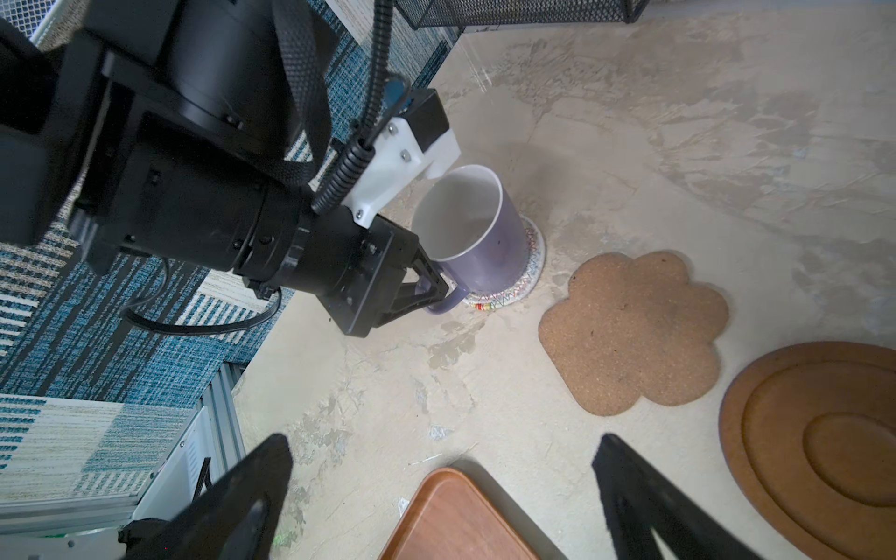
**Question:** What's the camera depth reading for the tan cork coaster at (631, 330)? (in m)
**Answer:** It's roughly 0.238 metres from the lens.

**Question:** How far should you strafe to line up with the tan cork coaster at (631, 330)? (in m)
**Answer:** Probably 0.145 metres right.

**Question:** For the pale grey woven coaster at (530, 271), what's the left/right correction for the gripper? (in m)
**Answer:** Around 0.087 metres right.

**Question:** What's the approach-axis offset to the pale grey woven coaster at (530, 271) from the fingertips? (in m)
**Answer:** It's 0.207 metres.

